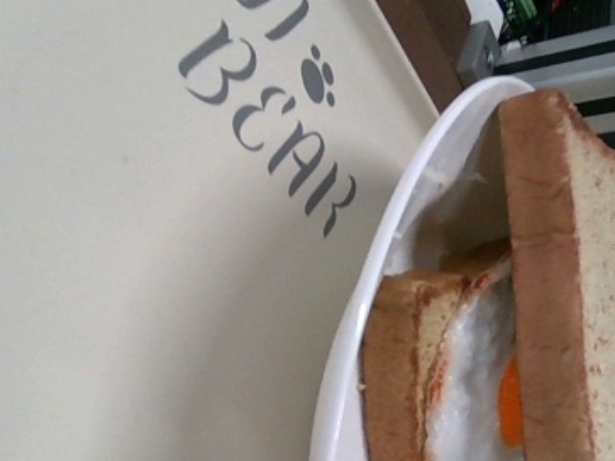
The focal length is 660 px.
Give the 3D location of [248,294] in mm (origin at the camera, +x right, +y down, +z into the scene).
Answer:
(-17, 19, 191)

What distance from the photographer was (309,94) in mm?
226

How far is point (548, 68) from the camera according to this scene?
13.16 inches

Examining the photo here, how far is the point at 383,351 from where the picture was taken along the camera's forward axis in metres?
0.163

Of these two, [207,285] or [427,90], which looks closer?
[207,285]

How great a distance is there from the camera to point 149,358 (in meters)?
0.162

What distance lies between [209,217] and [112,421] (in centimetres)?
6.0

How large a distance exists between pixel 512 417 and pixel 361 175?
106mm

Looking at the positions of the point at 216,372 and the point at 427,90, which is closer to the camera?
the point at 216,372

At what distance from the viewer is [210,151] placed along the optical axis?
0.187 meters

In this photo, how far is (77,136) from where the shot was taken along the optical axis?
15.4 centimetres

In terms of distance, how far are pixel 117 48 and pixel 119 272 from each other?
0.176ft

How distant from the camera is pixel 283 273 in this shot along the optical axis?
0.672 ft

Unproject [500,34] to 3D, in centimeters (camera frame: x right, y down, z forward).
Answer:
(12.3, -12.3, 42.0)

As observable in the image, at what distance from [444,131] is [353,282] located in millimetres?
84

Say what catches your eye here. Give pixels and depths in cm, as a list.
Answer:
- egg slice (470,411): 17.5 cm

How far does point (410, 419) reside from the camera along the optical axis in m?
0.160

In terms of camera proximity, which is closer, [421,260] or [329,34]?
[421,260]
